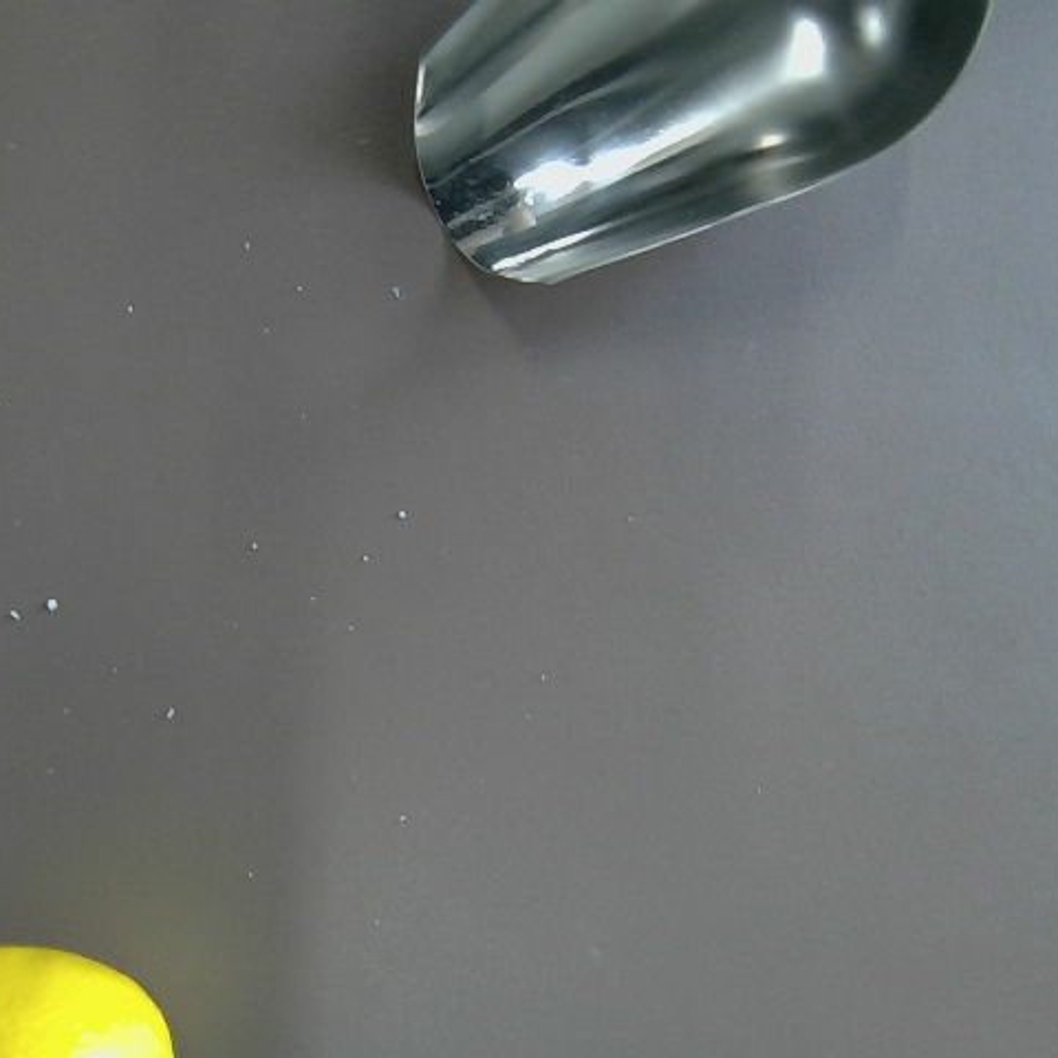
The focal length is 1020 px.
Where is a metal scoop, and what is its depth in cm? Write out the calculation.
Pixel: (594, 131)
Edge pixels: (417, 141), (893, 141)
Size in pixels = 893 − 417 = 476 px
Real size ≈ 12.5 cm
Distance from the camera = focal length × real size ÷ size in pixels = 1020 × 12.5 ÷ 476 = 26.8 cm
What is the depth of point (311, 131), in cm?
29.3
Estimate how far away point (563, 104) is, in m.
0.28
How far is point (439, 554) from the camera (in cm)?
29.6
